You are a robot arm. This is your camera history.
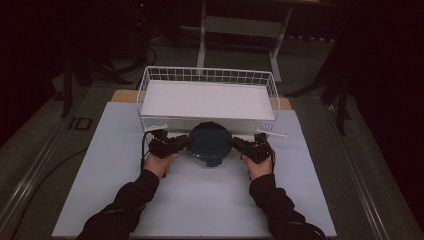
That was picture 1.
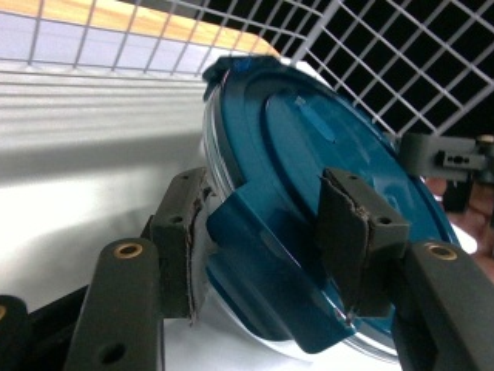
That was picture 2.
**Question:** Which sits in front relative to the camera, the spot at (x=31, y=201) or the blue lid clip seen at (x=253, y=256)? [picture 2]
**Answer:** The blue lid clip seen at (x=253, y=256).

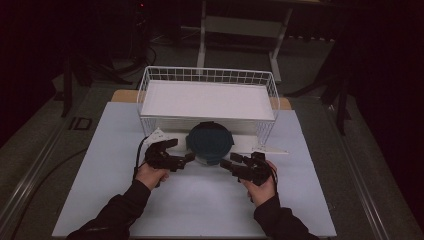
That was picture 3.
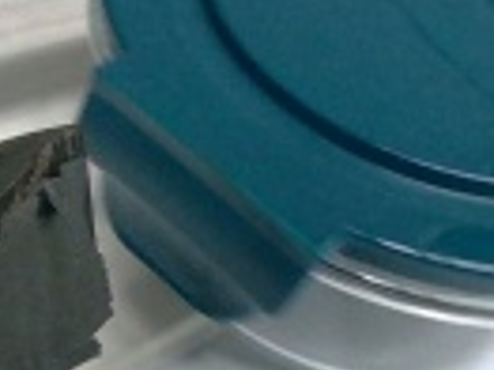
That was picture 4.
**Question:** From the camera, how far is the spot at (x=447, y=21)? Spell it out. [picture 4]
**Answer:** Eighteen centimetres.

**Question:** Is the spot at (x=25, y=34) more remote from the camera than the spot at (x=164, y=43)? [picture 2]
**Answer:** No.

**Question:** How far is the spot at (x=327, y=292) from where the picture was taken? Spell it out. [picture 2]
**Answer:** Nine centimetres.

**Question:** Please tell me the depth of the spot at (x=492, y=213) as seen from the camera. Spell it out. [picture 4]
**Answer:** Fourteen centimetres.

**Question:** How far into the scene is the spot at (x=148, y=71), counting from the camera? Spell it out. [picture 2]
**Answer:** Twenty-four centimetres.

